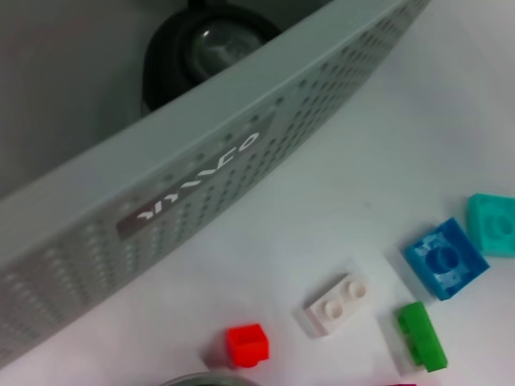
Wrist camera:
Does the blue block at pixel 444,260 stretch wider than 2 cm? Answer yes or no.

yes

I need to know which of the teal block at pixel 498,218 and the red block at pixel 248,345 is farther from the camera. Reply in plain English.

Probably the teal block.

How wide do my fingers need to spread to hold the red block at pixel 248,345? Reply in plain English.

Close to 1.8 cm.

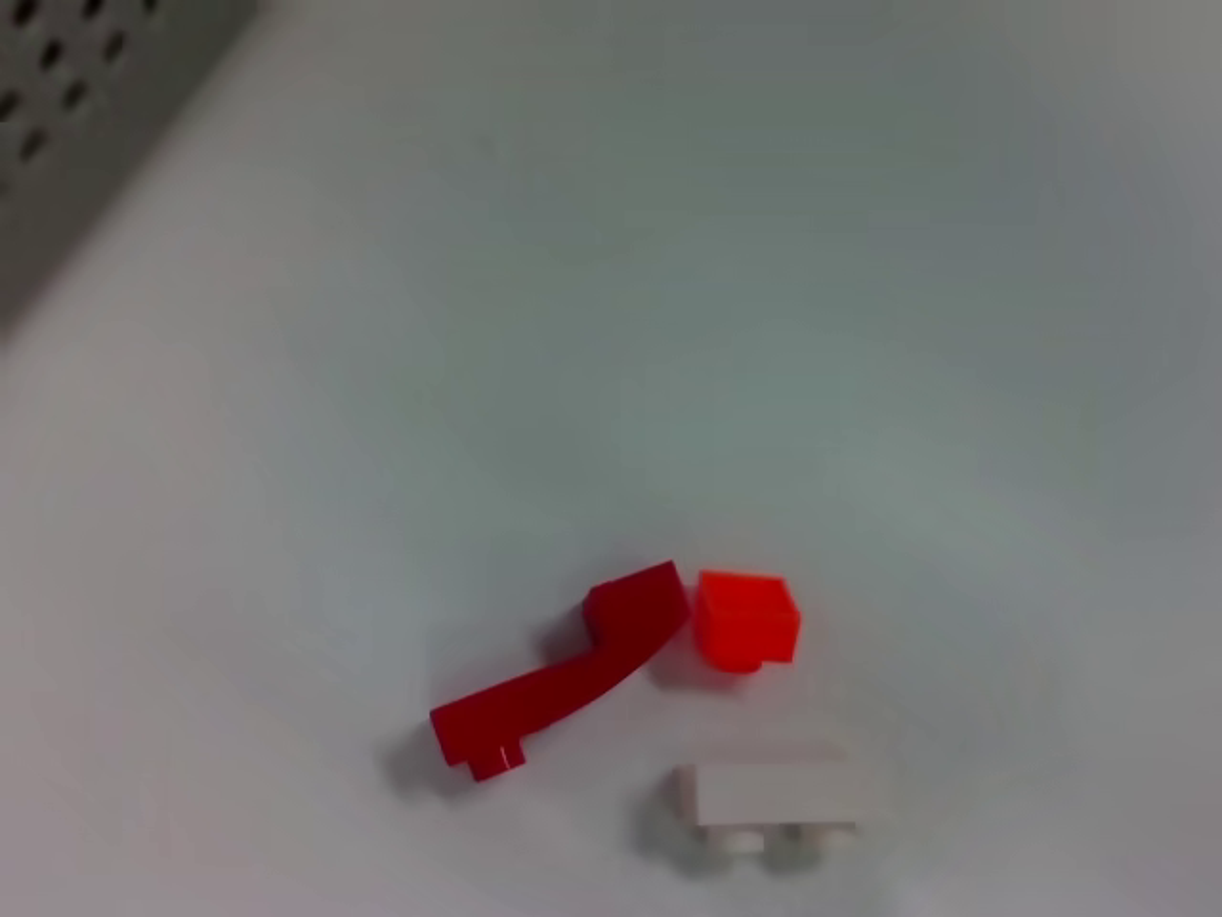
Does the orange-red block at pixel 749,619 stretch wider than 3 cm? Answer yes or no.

no

